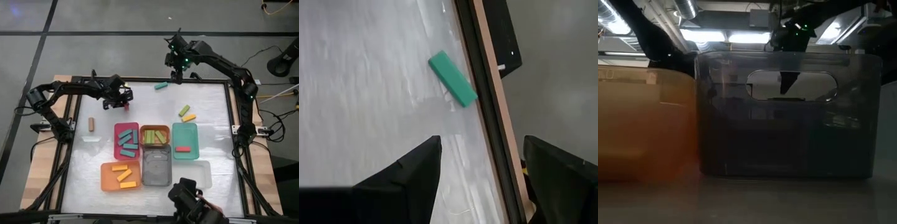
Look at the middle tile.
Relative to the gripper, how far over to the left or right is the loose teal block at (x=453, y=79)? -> left 21 millimetres
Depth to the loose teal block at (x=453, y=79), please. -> 265 millimetres
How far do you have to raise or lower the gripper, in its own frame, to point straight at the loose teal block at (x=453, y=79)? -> up 3 millimetres
